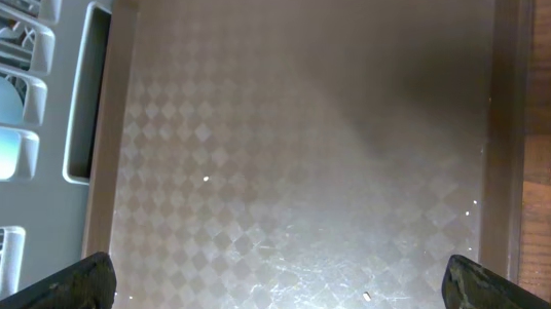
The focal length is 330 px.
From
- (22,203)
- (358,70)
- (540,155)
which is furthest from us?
(22,203)

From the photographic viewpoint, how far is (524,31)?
0.186 metres

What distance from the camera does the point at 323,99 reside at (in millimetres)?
225

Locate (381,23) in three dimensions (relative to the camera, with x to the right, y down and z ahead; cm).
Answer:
(6.8, -8.5, 21.6)

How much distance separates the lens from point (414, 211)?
0.196m

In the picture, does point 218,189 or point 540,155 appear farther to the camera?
point 218,189

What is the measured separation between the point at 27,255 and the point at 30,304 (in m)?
0.226

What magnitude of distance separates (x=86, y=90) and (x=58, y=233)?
0.118m

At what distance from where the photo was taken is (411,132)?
7.95 inches

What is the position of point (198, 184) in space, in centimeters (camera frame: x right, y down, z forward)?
(-5.8, 2.3, 25.3)

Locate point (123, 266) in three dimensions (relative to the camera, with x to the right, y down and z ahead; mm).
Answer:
(-125, 92, 271)

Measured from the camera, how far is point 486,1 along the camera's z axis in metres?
0.195

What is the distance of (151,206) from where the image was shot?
0.877 ft

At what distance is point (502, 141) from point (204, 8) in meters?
0.229

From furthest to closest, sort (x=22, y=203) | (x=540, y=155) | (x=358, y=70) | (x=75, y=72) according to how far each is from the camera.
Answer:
(x=75, y=72) > (x=22, y=203) > (x=358, y=70) > (x=540, y=155)

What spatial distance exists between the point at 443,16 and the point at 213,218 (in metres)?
0.202

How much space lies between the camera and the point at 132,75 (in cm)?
28.8

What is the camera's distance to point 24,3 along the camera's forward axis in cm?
23.6

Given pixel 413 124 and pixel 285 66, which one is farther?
pixel 285 66

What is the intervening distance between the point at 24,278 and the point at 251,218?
0.581 feet

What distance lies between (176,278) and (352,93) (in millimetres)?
187

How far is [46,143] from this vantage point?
25.1 centimetres

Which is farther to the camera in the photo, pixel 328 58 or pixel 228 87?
pixel 228 87
